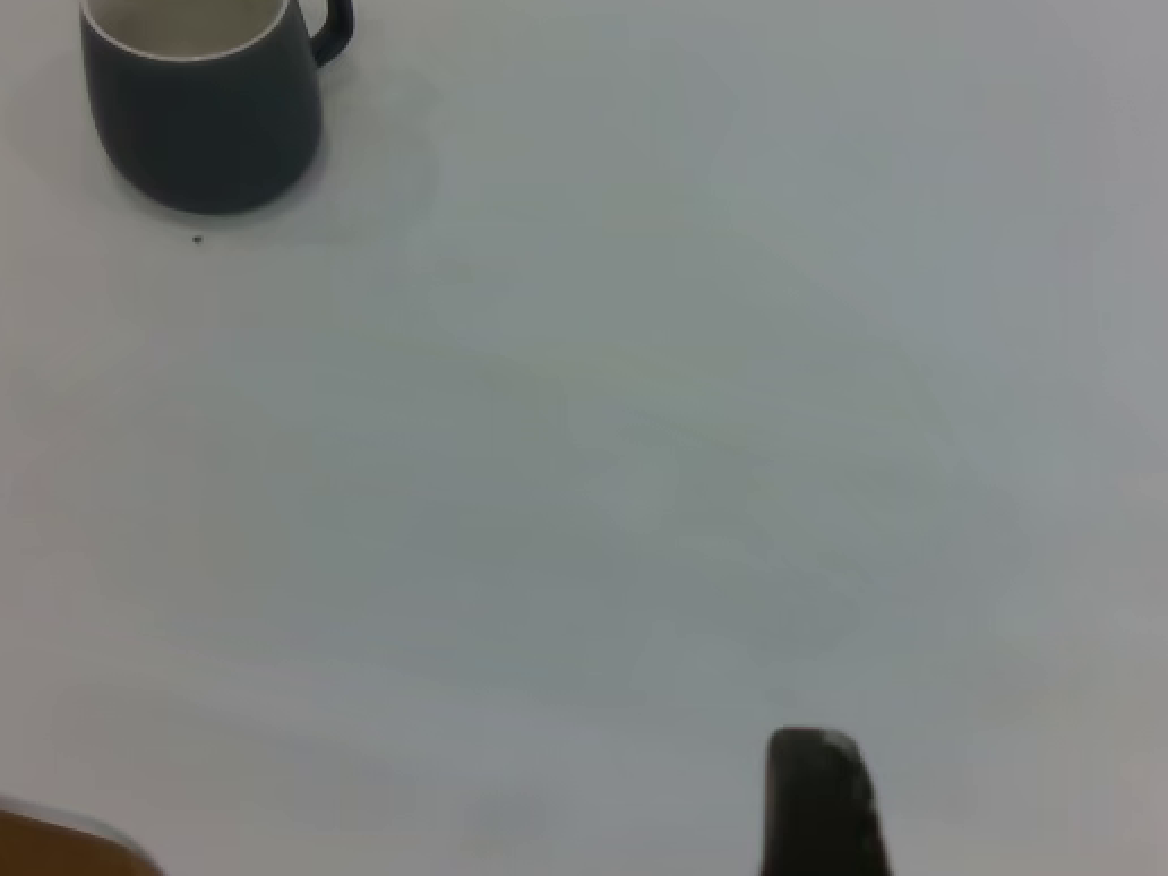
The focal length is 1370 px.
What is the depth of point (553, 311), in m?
0.580
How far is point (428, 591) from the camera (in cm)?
50.9
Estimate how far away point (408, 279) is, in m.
0.584
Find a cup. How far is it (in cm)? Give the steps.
Location: (202, 53)
Edges: (87, 70), (315, 70)
Apparent size = 315 - 87 = 228 px
True size ~ 8.9 cm
Depth = focal length * true size / apparent size = 1370 * 8.9 / 228 = 53.5 cm
